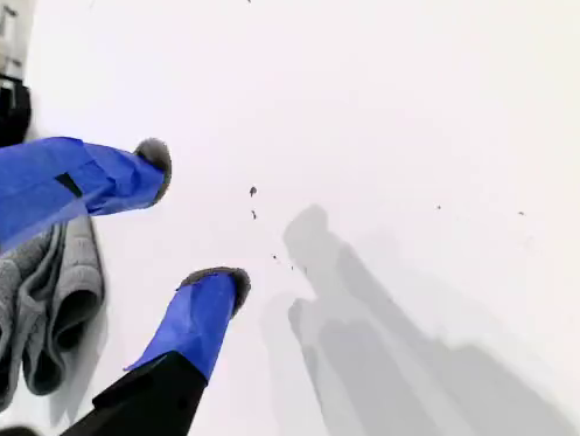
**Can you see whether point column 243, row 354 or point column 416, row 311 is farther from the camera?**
point column 243, row 354

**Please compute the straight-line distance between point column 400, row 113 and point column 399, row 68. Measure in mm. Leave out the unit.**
12

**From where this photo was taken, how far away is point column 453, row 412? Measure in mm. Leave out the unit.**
115

